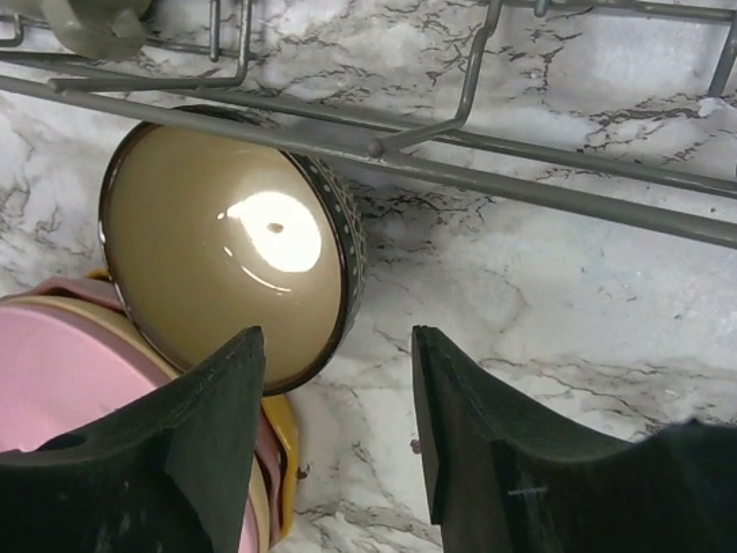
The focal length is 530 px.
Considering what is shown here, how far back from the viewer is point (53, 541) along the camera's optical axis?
0.178ft

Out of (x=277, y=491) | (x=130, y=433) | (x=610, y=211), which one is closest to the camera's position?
(x=130, y=433)

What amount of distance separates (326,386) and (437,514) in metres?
0.160

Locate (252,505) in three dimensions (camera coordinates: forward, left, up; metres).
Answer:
(0.232, 0.051, -0.100)

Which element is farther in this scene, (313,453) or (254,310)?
(313,453)

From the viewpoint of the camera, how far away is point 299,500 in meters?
0.310

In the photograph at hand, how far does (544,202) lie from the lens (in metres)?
0.106

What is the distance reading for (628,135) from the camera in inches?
7.20

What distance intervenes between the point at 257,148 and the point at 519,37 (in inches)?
4.24

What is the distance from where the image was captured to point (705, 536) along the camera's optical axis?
0.099 ft

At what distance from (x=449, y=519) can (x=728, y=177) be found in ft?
0.498

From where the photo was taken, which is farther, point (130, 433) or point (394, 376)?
point (394, 376)

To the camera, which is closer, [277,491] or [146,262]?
[146,262]

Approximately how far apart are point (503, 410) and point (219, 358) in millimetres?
63

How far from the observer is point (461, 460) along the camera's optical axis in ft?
0.279

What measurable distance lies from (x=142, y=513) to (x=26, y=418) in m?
0.294

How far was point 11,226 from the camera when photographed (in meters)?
0.330

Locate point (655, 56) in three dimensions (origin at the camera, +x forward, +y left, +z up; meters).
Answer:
(0.172, -0.094, 0.072)

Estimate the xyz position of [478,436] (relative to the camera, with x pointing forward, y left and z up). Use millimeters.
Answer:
(75, -15, -22)

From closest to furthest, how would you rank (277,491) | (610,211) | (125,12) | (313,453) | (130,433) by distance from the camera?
1. (130,433)
2. (610,211)
3. (125,12)
4. (277,491)
5. (313,453)

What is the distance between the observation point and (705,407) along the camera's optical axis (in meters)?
0.203

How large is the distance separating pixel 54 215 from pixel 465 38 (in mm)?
257

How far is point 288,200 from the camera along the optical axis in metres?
0.229
